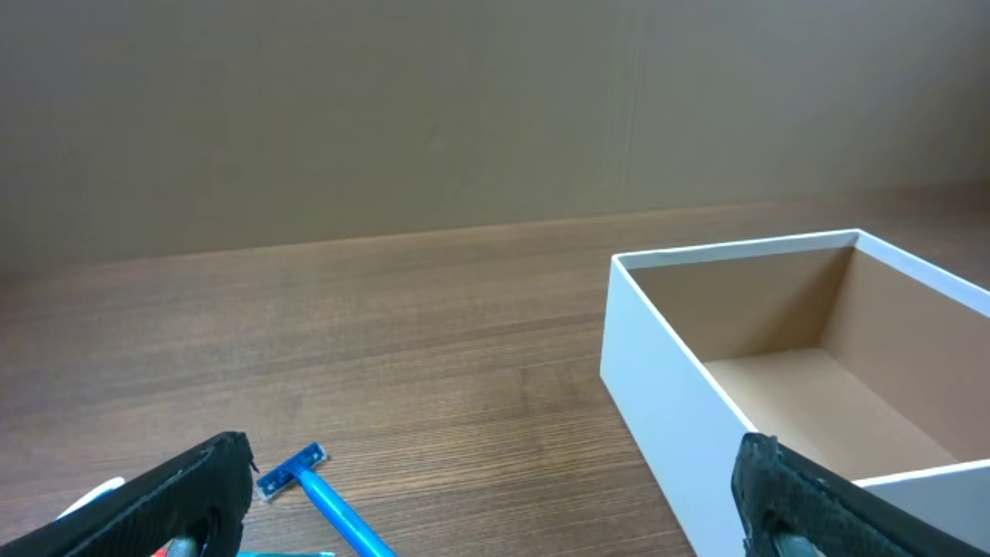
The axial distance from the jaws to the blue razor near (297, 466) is 14.7 centimetres.
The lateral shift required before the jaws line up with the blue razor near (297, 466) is 11.8 centimetres to the left.
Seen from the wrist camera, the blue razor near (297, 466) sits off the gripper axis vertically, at 15.8 centimetres down.
